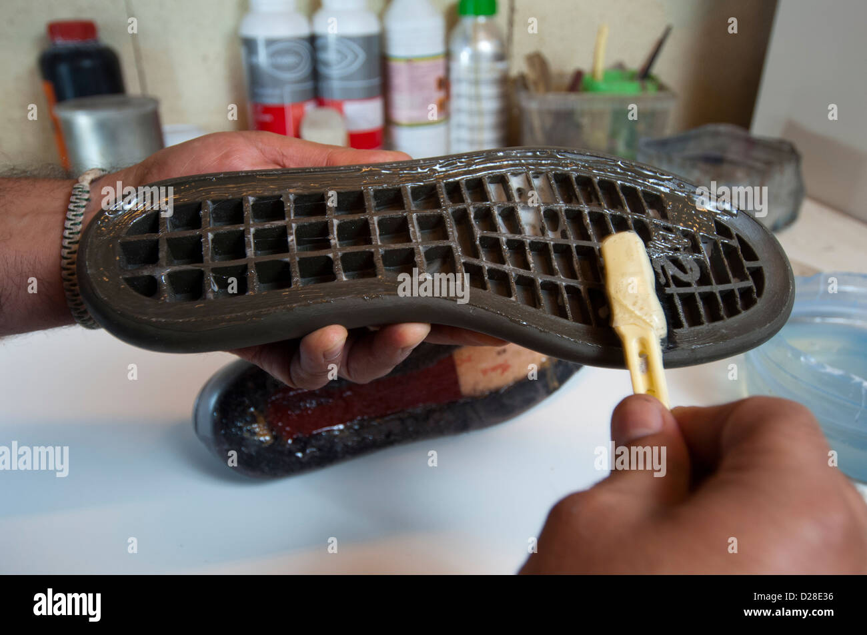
Question: Camera-wise, the brush or the clear plastic container at (594, 118), which is closer?
Answer: The brush.

Question: How much distance separates the camera from the green plastic object at (620, 82)? A rough figure will do.
Answer: About 0.64 metres.

Question: I'm trying to tell which is farther from the camera, the spot at pixel (715, 381) or the silver chain bracelet.
Answer: The spot at pixel (715, 381).

Question: Range to the spot at pixel (432, 522)? A rough figure will do.
Answer: About 0.38 metres.

Question: Distance from the green plastic object at (620, 82) to the clear plastic container at (594, 118)? A rough figure will do.
Answer: About 0.04 metres.

Question: How far from the camera would you say the spot at pixel (77, 48) is? A rough figure will do.
Answer: About 0.57 metres.

Question: Less than 0.3 metres from the camera: is that where the spot at pixel (144, 394) is? (Y/N)
Answer: N.

Question: The silver chain bracelet at (72, 246) and the brush at (635, 311): distance? A rough figure will do.
Answer: About 0.25 metres.

